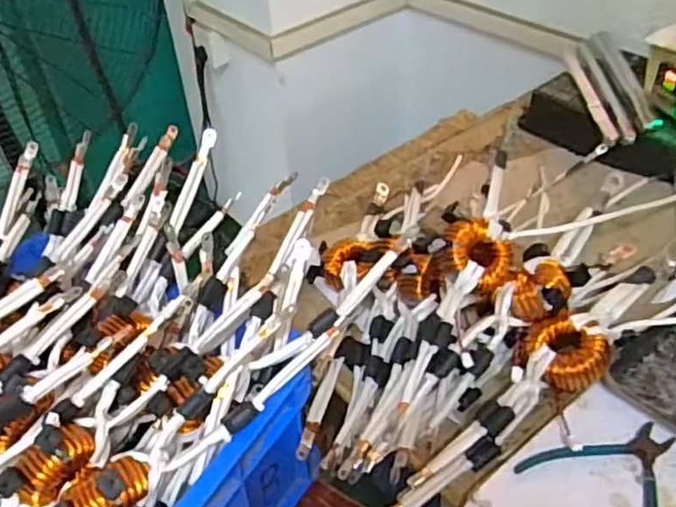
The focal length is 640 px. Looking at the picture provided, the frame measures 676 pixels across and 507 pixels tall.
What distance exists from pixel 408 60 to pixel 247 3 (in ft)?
1.331

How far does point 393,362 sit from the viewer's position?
691 millimetres

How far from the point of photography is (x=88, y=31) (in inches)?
72.24

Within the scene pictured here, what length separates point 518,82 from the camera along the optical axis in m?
1.411

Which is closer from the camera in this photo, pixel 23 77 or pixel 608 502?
pixel 608 502

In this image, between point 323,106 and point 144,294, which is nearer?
point 144,294

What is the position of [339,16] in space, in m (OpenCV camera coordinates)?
(0.001, -0.550, 1.520)

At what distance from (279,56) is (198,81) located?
0.409m

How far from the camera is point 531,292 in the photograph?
2.227 feet

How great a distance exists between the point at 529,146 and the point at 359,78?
617 mm

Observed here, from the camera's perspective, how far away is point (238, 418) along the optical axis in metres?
0.548

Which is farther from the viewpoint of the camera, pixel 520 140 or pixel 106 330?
pixel 520 140

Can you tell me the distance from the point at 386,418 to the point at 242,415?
5.76 inches

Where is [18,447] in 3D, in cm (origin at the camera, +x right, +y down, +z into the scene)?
(-28.4, 17.2, 54.8)

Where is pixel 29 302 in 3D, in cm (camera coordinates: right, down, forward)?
(-32.3, 5.1, 65.5)

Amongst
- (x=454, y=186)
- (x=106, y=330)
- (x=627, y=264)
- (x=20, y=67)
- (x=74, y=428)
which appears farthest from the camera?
(x=20, y=67)

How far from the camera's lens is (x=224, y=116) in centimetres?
172.2

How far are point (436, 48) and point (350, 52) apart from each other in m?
0.199

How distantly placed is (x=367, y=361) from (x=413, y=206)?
0.245m

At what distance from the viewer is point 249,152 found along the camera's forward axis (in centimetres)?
172.5

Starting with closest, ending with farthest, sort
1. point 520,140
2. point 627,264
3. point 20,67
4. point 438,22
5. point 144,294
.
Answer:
1. point 144,294
2. point 627,264
3. point 520,140
4. point 438,22
5. point 20,67

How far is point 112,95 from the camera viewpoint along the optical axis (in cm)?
192.9

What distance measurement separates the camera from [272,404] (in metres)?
0.578
